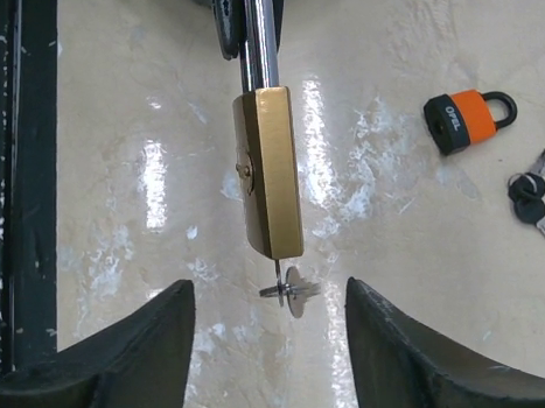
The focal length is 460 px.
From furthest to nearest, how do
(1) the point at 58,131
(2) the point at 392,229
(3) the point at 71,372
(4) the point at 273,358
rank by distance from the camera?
(1) the point at 58,131, (2) the point at 392,229, (4) the point at 273,358, (3) the point at 71,372

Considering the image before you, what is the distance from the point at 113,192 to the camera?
36.9 cm

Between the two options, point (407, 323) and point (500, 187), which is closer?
point (407, 323)

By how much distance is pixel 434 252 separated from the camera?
35.4 centimetres

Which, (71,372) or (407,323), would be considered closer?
(71,372)

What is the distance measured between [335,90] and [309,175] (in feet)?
0.256

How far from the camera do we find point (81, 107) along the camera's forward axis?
0.389m

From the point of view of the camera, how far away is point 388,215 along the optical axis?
362 mm

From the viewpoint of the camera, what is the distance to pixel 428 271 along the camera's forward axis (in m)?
0.350

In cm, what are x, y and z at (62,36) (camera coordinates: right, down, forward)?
(-18.3, -14.5, 40.7)

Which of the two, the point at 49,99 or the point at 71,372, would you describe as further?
the point at 49,99

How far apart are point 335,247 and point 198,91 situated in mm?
173

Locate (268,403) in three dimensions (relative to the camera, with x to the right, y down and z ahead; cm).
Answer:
(-0.3, 14.6, 32.6)

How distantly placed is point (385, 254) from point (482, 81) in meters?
0.173

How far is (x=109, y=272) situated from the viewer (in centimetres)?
35.2

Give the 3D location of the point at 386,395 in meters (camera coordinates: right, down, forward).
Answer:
(0.025, 0.042, 0.098)

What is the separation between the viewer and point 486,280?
1.140 feet

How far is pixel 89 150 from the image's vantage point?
37.9cm

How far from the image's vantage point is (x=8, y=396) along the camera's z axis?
44mm

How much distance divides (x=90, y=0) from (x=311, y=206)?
27.0 cm

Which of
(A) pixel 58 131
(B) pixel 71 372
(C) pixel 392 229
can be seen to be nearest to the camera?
(B) pixel 71 372

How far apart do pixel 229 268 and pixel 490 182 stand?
22.0 cm

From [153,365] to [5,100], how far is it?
14.74 inches
